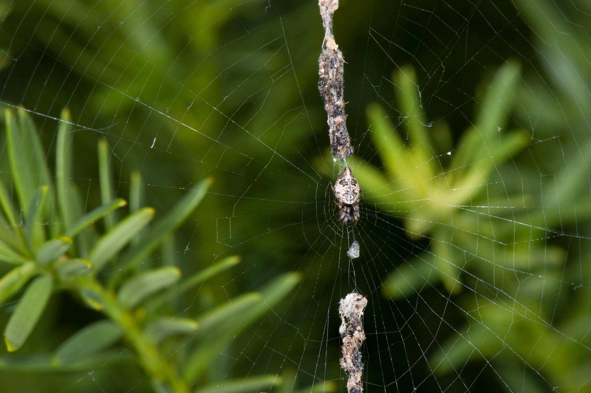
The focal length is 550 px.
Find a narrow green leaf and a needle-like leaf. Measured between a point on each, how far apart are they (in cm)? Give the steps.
Narrow green leaf: pixel (64, 165), depth ≈ 7.5 cm
Needle-like leaf: pixel (165, 226), depth ≈ 7.6 cm
Offset across the image ≈ 1.6 cm
Depth offset = 7.6 - 7.5 = 0.1 cm
Distance = sqrt(offset across the image^2 + depth offset^2) = sqrt(1.6^2 + 0.1^2) = 1.6 cm
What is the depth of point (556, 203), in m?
0.09
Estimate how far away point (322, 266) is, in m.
0.11
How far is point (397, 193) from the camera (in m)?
0.09
